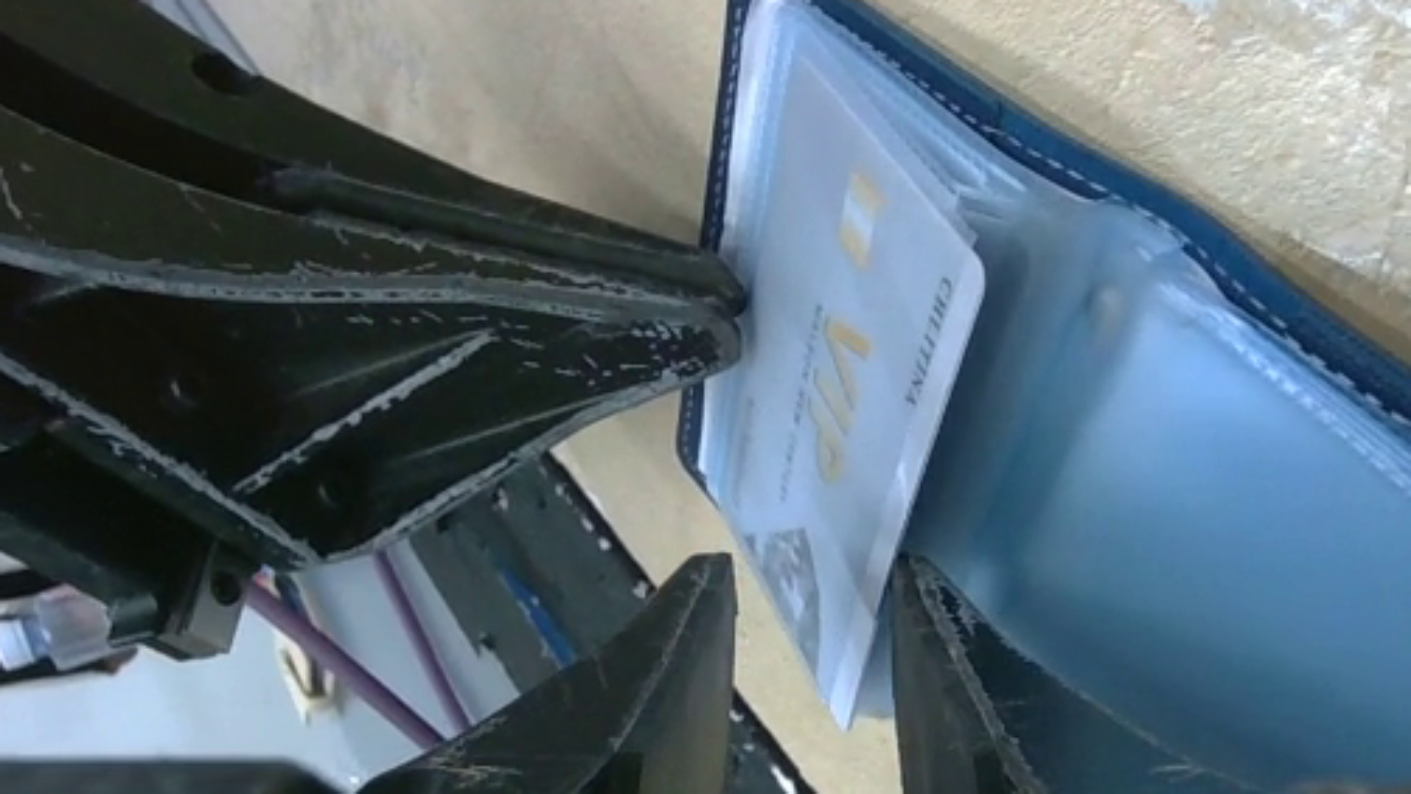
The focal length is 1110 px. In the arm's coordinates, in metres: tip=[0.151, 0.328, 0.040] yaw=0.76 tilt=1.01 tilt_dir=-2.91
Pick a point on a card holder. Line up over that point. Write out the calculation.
Card holder: pixel (1272, 548)
Spot straight below the gripper: (862, 557)
Error right in the image ≈ 0.055 m
Error up in the image ≈ 0.024 m
Image right, in the arm's axes = (cos(yaw), sin(yaw)) = (cos(0.76), sin(0.76)) = (0.725, 0.689)
Image up, in the arm's axes = (-sin(yaw), cos(yaw)) = (-0.689, 0.725)
Move = error right * image right + error up * image up = 0.055 * (0.725, 0.689) + 0.024 * (-0.689, 0.725) = (0.023, 0.055) m
Target = tip + move = (0.151, 0.328) + (0.023, 0.055) = (0.174, 0.383) m
Length of the move = sqrt(0.023^2 + 0.055^2) = 0.060 m
Lined up before the move (within 0.02 m)? 0.060 >= 0.02, so no
